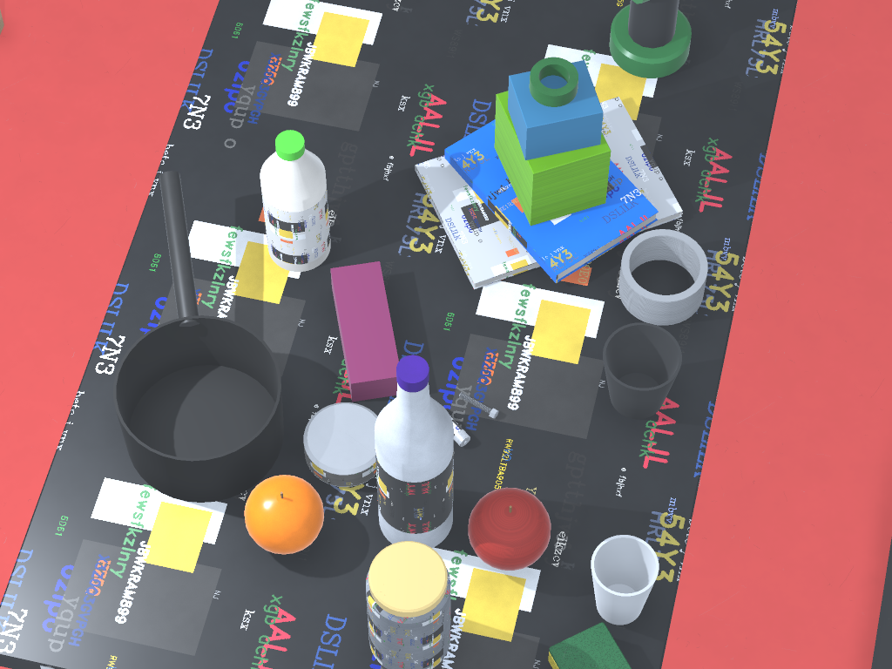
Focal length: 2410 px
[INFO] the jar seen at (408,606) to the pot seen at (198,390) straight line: 0.41m
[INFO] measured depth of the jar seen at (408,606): 2.26m
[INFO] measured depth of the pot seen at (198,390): 2.55m
